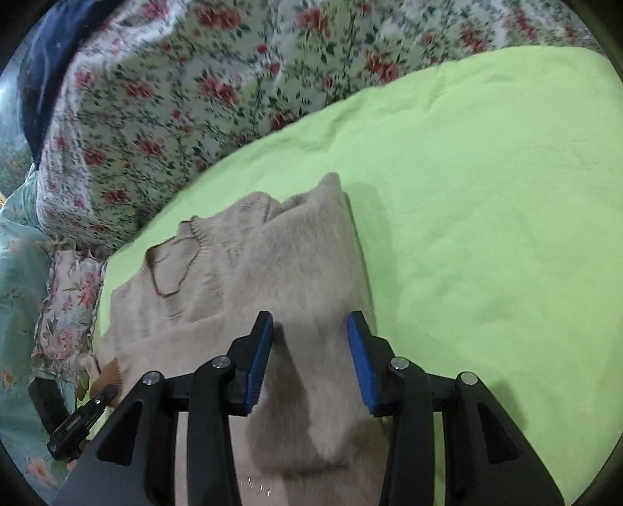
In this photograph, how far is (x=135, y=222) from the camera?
1.308 feet

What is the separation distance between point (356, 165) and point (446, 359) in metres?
0.16

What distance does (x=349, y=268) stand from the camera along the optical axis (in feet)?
0.43

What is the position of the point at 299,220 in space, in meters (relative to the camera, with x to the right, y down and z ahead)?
(-0.005, -0.023, 0.156)

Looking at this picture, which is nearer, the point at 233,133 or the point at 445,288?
the point at 445,288

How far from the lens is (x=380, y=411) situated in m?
0.06

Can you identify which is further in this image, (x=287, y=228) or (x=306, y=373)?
(x=287, y=228)

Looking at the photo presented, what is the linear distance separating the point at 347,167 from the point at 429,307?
0.14 meters

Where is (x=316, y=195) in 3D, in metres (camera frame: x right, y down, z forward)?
(0.006, -0.042, 0.164)

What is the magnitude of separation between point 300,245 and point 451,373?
0.11m

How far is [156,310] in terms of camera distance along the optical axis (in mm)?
252

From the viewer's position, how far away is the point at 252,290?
15.7 centimetres

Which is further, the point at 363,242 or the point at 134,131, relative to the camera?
the point at 134,131

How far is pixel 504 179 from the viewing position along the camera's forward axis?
10.9 cm

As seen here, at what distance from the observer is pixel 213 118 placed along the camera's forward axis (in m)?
0.26

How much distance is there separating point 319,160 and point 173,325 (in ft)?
0.74

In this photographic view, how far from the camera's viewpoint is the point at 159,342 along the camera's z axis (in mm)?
214
